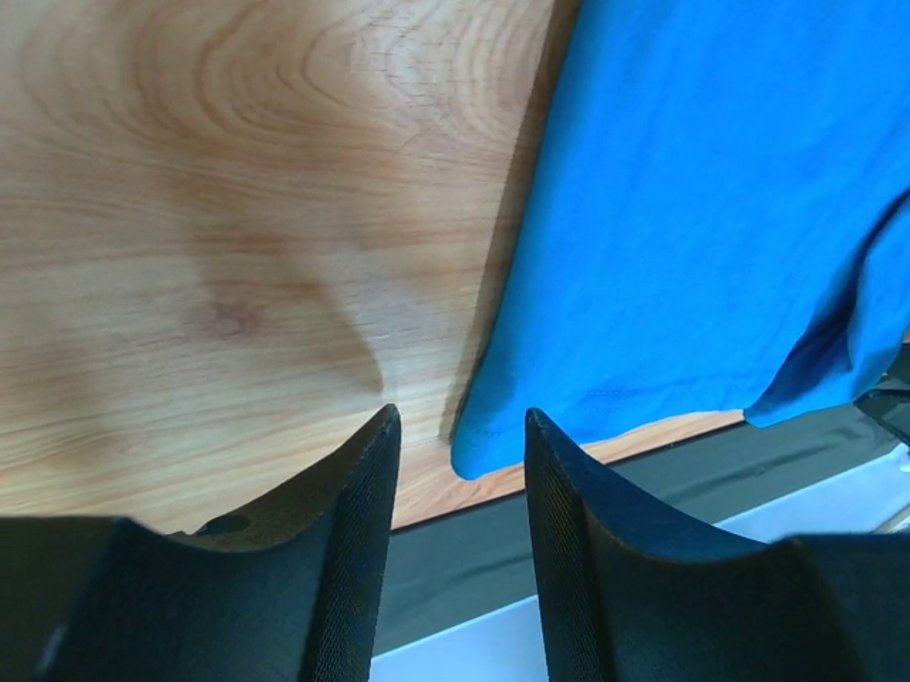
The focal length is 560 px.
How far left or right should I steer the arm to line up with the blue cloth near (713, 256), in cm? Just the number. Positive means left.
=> -7.2
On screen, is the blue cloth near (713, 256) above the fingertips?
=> Yes
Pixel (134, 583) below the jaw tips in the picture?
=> Yes
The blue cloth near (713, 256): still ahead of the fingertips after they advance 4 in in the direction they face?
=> No
